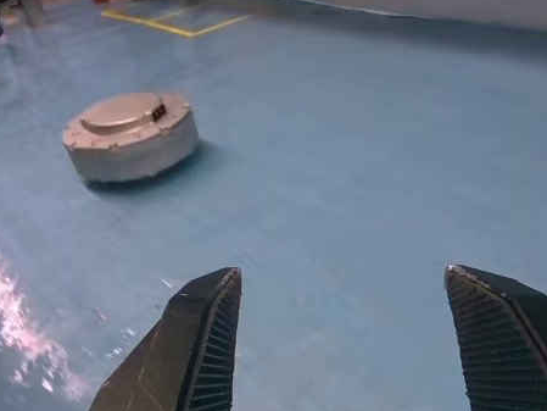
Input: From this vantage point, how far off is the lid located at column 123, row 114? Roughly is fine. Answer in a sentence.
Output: The estimated depth of the lid located at column 123, row 114 from the camera is 38 centimeters.
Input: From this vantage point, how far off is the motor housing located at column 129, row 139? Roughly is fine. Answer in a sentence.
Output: The estimated depth of the motor housing located at column 129, row 139 from the camera is 37 centimeters.
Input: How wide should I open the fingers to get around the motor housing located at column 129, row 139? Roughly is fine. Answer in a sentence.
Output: The motor housing located at column 129, row 139 has a width of 10 centimeters.
